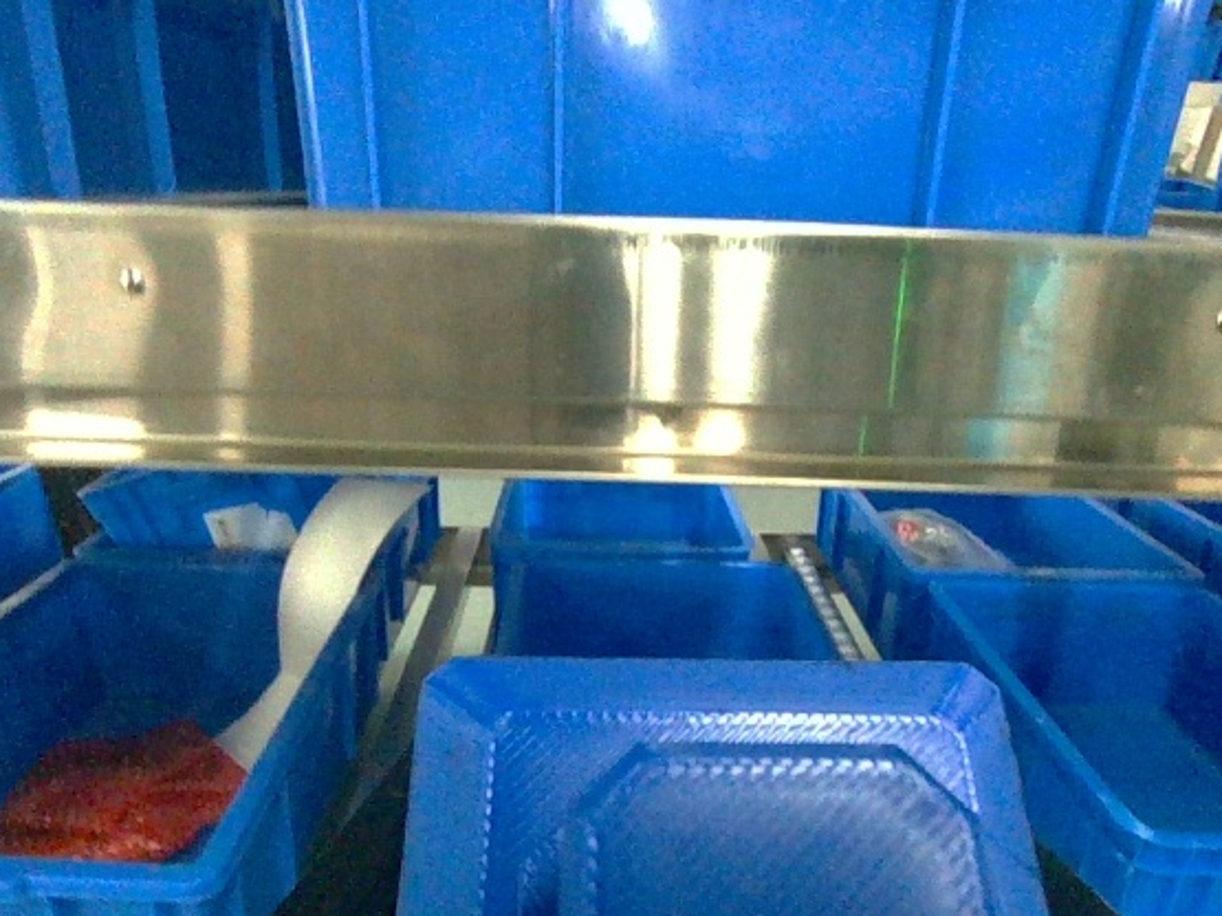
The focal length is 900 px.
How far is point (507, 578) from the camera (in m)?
0.983
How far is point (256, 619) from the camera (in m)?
0.975
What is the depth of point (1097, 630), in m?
1.012
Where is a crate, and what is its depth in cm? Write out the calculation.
Pixel: (813, 873)
Edges: (406, 853), (1031, 853)
Apparent size = 1031 - 406 = 625 px
Physical size ~ 4.4 cm
Distance from the camera = focal length * physical size / apparent size = 900 * 4.4 / 625 = 6.3 cm
